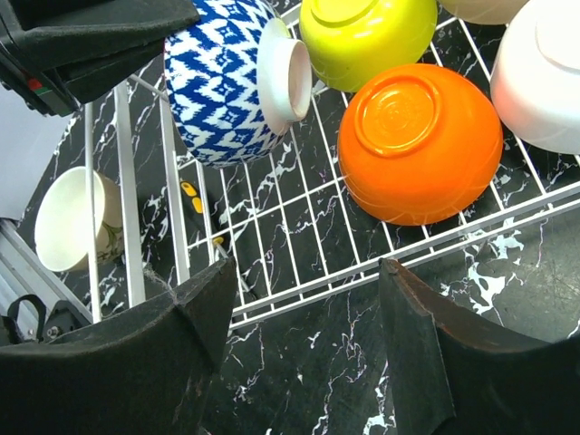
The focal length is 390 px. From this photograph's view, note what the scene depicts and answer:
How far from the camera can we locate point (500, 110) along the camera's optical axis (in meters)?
0.24

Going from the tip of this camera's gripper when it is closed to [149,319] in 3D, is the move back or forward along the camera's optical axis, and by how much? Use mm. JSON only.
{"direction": "back", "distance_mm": 60}

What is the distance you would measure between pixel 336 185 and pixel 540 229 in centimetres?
15.9

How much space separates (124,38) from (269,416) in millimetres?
305

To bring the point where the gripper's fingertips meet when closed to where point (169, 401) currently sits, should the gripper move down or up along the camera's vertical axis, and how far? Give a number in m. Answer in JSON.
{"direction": "down", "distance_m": 0.021}

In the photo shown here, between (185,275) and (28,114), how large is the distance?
0.42 m

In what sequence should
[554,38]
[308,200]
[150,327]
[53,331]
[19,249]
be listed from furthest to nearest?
[19,249]
[53,331]
[308,200]
[554,38]
[150,327]

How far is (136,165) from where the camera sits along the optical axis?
512 mm

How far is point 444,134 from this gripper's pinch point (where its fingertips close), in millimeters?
134

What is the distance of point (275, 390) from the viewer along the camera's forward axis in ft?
1.14

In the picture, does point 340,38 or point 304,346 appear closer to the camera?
point 340,38

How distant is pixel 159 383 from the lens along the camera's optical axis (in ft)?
0.27

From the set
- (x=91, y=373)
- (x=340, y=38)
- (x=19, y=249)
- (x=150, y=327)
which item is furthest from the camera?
(x=19, y=249)

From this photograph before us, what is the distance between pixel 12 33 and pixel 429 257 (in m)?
0.28

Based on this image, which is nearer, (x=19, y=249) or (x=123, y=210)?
(x=123, y=210)

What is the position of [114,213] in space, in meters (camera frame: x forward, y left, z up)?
(0.432, 0.184, 0.004)

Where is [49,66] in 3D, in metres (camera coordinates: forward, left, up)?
(0.194, 0.112, 0.071)

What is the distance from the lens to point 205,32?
206 millimetres

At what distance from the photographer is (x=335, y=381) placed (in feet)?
1.05

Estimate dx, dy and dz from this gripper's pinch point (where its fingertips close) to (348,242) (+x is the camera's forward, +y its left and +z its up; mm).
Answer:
(194, -46, -3)

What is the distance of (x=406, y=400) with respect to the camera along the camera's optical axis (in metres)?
0.10

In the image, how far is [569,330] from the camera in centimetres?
24.6

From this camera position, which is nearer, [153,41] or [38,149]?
[153,41]

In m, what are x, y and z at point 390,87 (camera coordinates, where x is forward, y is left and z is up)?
(0.246, -0.064, 0.083)

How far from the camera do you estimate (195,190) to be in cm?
42.6
